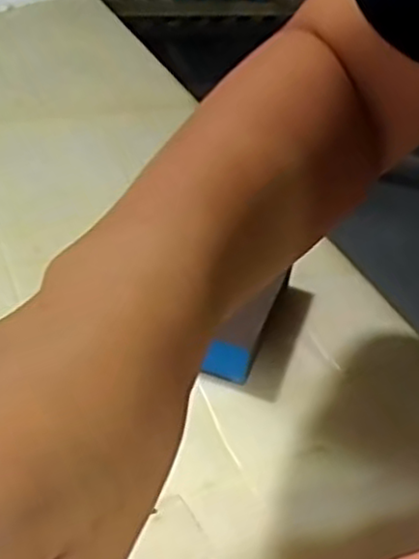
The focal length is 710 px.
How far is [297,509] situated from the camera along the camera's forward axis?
1.029 feet

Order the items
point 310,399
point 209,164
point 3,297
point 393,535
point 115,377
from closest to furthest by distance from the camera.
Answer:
point 115,377 → point 209,164 → point 393,535 → point 310,399 → point 3,297

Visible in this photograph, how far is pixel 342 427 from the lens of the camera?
1.161ft

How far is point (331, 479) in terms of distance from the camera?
1.082 ft

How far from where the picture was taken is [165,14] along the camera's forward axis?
7.265ft

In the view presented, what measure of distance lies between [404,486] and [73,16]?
609mm

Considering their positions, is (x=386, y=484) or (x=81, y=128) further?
(x=81, y=128)

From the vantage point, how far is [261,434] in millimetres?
341

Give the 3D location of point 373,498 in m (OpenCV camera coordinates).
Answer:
(0.075, 0.100, 0.323)

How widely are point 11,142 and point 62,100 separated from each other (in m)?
0.077

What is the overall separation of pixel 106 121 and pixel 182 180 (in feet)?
1.289

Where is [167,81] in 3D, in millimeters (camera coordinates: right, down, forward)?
(-38, -177, 658)

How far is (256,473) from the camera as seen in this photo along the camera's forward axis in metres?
0.324

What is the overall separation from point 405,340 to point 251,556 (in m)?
0.174

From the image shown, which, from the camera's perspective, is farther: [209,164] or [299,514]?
[299,514]

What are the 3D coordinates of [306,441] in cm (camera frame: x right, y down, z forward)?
(4.7, 7.9, 34.4)

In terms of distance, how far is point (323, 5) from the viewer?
11.95 inches

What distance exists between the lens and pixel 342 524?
311 millimetres

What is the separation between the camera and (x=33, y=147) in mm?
555

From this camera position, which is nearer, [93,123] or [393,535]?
[393,535]

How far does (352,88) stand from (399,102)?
23 millimetres

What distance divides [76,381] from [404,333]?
0.305 m

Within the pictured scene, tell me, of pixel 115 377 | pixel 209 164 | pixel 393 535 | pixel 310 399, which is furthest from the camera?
pixel 310 399
